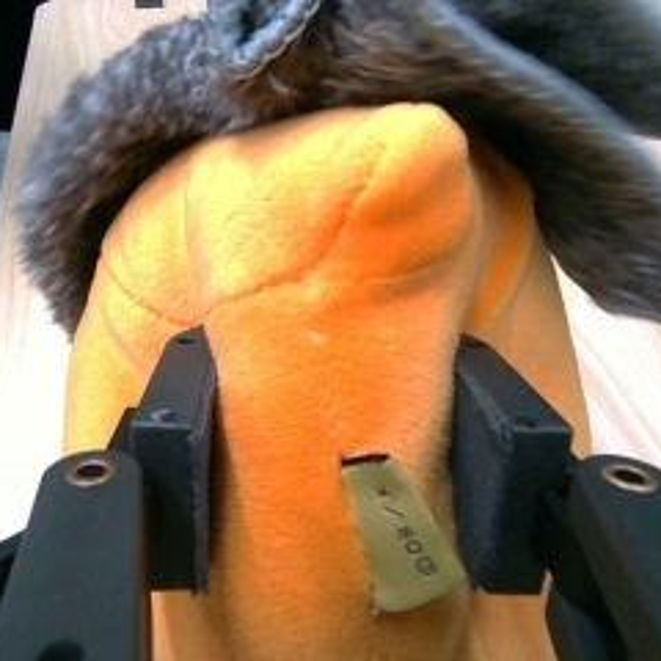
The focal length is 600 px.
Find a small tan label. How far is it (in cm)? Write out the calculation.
Pixel: (417, 568)
Opposite edges: (388, 459), (423, 600)
Size in pixels = sqrt((423 - 388)**2 + (600 - 459)**2) = 145 px
True size ~ 1.9 cm
Distance = focal length * true size / size in pixels = 600 * 1.9 / 145 = 7.9 cm
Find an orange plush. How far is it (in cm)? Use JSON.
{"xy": [331, 235], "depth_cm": 7.9}
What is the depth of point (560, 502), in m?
0.071
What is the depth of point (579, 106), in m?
0.097
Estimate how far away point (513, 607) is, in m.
0.087
